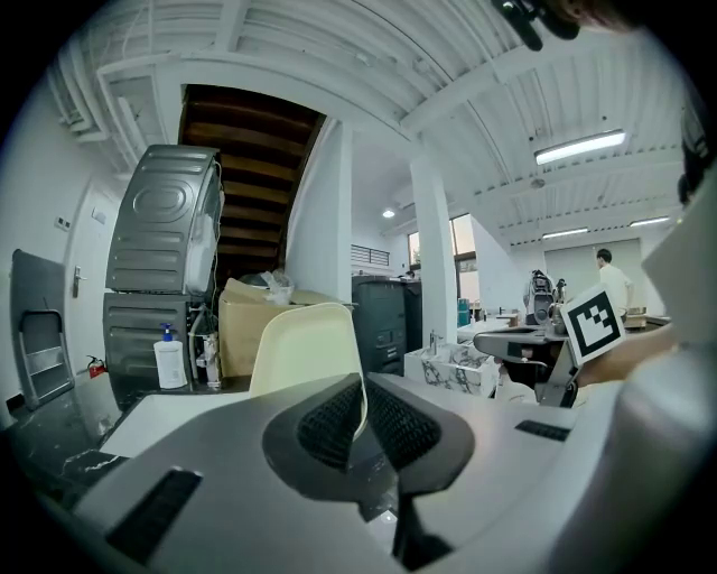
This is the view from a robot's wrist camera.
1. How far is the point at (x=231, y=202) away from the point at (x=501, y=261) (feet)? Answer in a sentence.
The point at (x=501, y=261) lies at a distance from the point at (x=231, y=202) of about 22.0 feet.
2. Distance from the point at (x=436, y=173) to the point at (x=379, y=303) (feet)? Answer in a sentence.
As the crow flies, the point at (x=379, y=303) to the point at (x=436, y=173) is 4.8 feet.
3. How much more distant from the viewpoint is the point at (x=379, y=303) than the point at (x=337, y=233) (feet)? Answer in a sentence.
With the point at (x=337, y=233) set to zero depth, the point at (x=379, y=303) sits at 0.9 feet.
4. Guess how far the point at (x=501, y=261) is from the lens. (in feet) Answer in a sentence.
Along the camera's viewing axis, the point at (x=501, y=261) is 14.8 feet out.
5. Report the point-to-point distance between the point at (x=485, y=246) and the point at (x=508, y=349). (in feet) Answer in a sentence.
The straight-line distance between the point at (x=485, y=246) and the point at (x=508, y=349) is 20.7 feet.
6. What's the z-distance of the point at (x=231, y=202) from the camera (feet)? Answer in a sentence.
The point at (x=231, y=202) appears at a camera distance of 5.1 feet.
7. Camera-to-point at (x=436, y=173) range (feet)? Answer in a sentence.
Along the camera's viewing axis, the point at (x=436, y=173) is 4.8 feet out.
